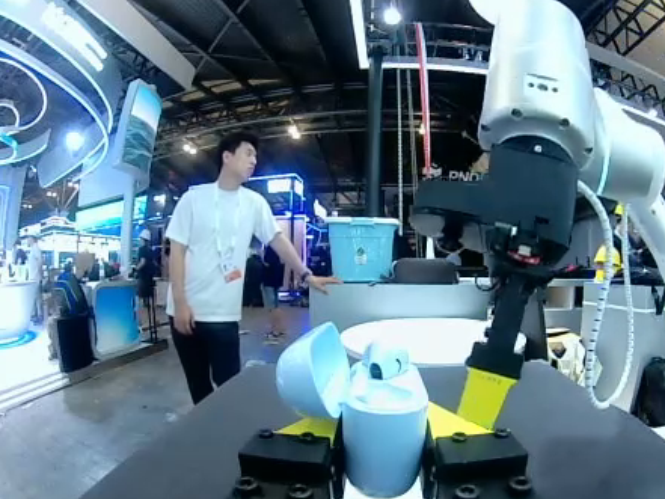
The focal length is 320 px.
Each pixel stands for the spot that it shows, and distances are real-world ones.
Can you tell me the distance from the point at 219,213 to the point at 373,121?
193.0 centimetres

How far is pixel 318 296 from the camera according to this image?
139.5cm

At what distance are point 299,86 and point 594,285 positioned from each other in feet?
18.187

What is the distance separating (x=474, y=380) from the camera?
163 mm

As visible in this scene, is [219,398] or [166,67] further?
[166,67]

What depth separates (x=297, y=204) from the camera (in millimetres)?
5598

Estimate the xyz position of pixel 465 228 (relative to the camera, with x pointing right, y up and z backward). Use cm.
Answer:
(8.5, 1.5, -19.3)

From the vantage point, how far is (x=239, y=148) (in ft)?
4.171

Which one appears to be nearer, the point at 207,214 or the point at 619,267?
the point at 207,214

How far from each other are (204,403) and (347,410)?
0.471 meters

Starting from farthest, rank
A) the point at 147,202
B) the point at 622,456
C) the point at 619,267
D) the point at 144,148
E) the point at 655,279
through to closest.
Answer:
1. the point at 147,202
2. the point at 144,148
3. the point at 619,267
4. the point at 655,279
5. the point at 622,456

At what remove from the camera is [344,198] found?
601.7 cm

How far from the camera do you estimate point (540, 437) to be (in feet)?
0.910

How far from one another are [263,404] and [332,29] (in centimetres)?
472.8

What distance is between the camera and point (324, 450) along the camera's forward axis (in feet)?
0.242

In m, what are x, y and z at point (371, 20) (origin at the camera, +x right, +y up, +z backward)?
(0.267, 2.222, -2.464)

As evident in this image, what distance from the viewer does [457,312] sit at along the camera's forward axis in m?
1.309

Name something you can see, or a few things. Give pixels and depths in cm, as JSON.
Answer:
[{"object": "earbud", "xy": [386, 359], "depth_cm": 9.5}, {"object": "case", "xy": [383, 436], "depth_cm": 7.9}]
